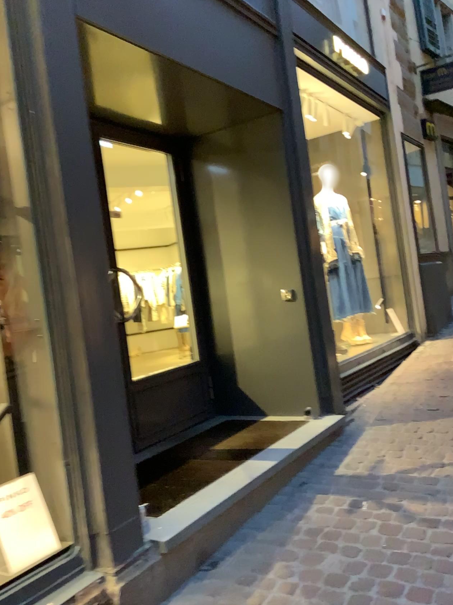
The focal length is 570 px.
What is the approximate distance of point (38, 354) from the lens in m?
2.30

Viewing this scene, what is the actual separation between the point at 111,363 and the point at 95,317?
197 millimetres

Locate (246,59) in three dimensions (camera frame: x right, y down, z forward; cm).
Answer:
(13, -161, 377)

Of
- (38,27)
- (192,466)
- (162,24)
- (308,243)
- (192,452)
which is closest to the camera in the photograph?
(38,27)

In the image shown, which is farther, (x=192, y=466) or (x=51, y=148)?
(x=192, y=466)

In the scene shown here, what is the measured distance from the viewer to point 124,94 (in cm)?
331

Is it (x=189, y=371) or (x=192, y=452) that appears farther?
(x=189, y=371)

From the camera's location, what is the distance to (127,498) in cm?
232

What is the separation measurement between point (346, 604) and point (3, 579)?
1.25 meters

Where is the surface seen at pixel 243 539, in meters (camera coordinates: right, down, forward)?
(0.08, 1.11, 2.73)

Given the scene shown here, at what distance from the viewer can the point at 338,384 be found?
470 centimetres

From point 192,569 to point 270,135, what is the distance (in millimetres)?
2944

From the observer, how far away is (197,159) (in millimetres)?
4453

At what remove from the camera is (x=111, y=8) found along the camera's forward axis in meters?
2.63

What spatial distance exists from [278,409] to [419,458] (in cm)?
125

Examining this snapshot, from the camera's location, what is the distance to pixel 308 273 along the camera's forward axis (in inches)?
164

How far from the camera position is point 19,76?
89.3 inches

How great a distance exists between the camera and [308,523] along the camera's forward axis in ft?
9.10

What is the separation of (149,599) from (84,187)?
164cm

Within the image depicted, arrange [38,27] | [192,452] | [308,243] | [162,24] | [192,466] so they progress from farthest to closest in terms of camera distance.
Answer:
[308,243], [192,452], [192,466], [162,24], [38,27]

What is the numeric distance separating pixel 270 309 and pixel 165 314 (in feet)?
3.10

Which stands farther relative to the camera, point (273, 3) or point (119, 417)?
point (273, 3)

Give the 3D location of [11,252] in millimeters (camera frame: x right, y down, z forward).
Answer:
(-880, -206, 2343)
